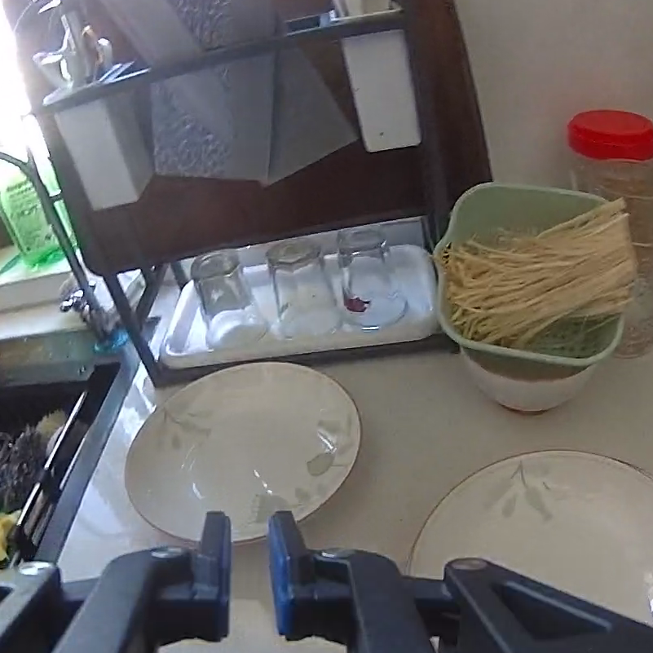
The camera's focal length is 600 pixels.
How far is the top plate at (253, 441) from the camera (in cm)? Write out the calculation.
True size ≈ 18.6 cm
Opposite edges: (133, 503), (353, 402)
Size in pixels = √((353 - 133)² + (503 - 402)²) = 242 px
Depth = focal length × true size / size in pixels = 600 × 18.6 / 242 = 46.1 cm
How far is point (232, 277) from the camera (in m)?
0.582
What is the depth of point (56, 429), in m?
0.647
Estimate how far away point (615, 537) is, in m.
0.327
